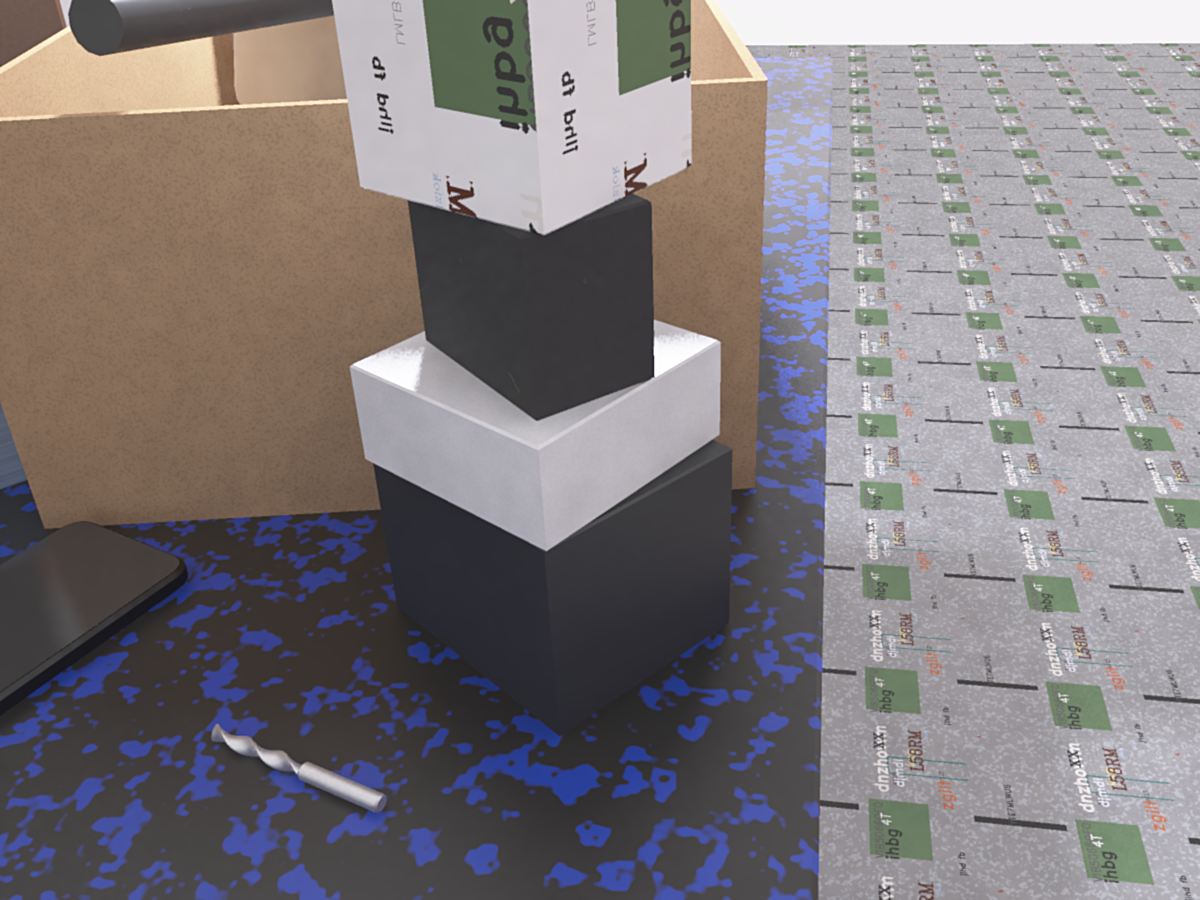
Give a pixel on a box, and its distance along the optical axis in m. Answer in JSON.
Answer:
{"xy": [541, 302], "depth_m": 0.315}

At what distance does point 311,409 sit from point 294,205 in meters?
0.09

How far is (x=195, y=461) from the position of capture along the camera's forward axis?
481 mm

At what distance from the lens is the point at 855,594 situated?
174.4 cm

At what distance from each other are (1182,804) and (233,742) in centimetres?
132.9

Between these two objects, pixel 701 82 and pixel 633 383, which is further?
pixel 701 82

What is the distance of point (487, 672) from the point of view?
400mm

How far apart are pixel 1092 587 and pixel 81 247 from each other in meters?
1.62

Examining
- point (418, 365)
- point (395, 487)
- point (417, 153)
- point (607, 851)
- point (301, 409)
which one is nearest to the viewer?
point (417, 153)

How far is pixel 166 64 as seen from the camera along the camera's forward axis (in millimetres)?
666

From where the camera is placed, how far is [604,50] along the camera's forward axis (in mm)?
298

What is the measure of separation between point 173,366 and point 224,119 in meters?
0.10

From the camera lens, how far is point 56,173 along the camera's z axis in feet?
1.37

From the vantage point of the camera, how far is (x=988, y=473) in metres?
2.01

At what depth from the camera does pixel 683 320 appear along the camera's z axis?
45.7 centimetres

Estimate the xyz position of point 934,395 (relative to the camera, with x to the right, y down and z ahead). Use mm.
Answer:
(640, -104, 2249)

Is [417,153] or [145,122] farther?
[145,122]

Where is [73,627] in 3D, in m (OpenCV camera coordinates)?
(-0.190, 0.064, 0.424)
